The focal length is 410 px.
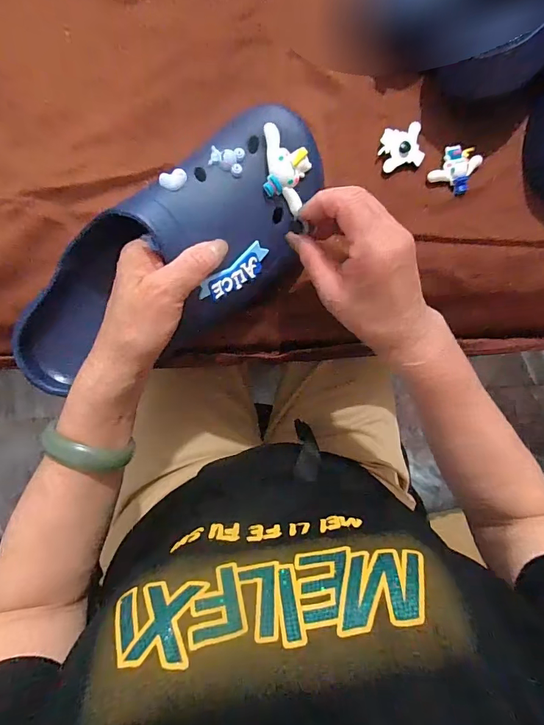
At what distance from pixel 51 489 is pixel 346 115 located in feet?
1.315

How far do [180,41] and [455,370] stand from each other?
370mm

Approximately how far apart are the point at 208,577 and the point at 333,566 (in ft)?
0.244

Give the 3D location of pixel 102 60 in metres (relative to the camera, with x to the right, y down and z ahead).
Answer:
(-0.150, -0.268, 0.367)

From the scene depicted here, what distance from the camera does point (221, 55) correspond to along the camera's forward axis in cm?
37.1

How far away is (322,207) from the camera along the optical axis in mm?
277

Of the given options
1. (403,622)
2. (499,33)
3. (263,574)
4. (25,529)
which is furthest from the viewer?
(499,33)

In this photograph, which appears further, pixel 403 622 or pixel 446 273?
pixel 446 273

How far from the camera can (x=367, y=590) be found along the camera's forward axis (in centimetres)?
22.8

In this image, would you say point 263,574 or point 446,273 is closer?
point 263,574

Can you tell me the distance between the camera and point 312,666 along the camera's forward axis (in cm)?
20.3

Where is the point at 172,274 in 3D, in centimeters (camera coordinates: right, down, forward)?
(-6.4, -5.7, 26.9)

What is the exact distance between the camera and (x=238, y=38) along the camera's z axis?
37.1 centimetres

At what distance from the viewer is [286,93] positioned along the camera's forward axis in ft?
1.226

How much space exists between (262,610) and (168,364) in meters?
0.220

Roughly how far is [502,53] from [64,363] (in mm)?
463

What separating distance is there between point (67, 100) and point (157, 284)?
22.9 centimetres

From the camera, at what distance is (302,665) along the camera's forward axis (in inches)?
8.04

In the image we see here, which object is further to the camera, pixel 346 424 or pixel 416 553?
pixel 346 424

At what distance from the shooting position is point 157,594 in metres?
0.238

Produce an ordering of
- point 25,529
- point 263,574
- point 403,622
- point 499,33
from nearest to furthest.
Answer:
1. point 403,622
2. point 263,574
3. point 25,529
4. point 499,33

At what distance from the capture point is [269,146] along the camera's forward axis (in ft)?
0.990

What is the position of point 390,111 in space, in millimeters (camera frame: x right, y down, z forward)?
(112, -239, 393)
